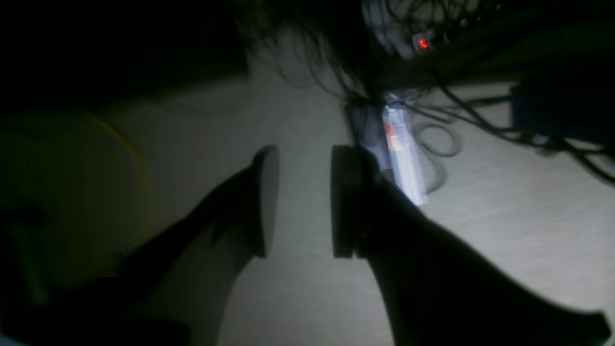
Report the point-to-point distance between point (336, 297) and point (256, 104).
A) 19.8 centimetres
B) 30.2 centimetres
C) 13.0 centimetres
A)

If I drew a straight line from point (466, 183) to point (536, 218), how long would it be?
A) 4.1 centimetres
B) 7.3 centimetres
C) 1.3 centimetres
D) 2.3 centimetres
B)

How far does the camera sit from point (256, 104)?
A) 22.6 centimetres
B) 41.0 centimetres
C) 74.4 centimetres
A)

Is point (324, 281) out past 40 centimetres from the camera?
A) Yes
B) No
B)

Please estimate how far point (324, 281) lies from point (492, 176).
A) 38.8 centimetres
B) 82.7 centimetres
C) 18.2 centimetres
C)

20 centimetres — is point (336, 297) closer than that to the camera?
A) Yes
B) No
B)

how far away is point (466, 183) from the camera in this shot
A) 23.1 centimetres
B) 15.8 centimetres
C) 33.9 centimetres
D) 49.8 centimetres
A)

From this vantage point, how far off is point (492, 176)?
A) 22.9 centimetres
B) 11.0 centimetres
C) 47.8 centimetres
A)

